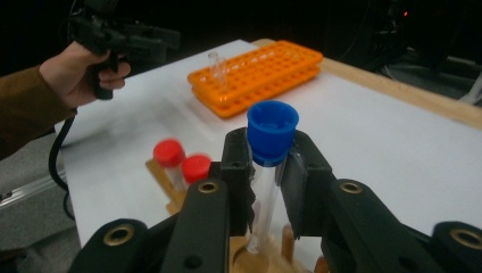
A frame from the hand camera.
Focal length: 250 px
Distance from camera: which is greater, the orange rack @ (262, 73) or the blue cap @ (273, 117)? The farther one is the orange rack.
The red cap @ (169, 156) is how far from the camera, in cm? The depth is 17.0 centimeters.
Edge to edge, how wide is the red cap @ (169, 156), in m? Something like 0.021 meters.
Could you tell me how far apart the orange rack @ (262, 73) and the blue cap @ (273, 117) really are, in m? About 0.369 meters.
